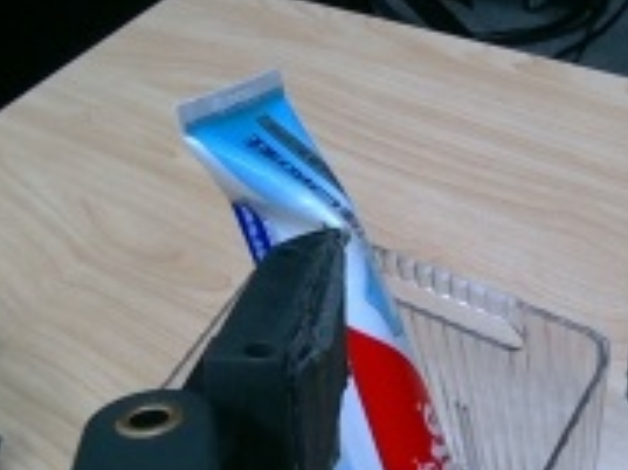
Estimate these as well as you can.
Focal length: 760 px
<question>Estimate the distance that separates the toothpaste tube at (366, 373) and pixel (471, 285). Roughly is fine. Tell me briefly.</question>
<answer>Looks like 4 centimetres.</answer>
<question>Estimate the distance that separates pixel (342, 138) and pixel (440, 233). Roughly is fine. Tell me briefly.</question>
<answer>Looks like 11 centimetres.</answer>
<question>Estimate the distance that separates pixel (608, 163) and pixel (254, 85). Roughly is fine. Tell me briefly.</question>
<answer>Looks like 24 centimetres.</answer>
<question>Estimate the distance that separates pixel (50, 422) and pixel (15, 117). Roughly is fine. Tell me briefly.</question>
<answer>Looks like 29 centimetres.</answer>
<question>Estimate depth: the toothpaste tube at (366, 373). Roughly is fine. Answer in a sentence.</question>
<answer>It's about 20 centimetres away.</answer>
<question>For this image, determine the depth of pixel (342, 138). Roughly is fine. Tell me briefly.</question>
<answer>Roughly 47 centimetres.</answer>
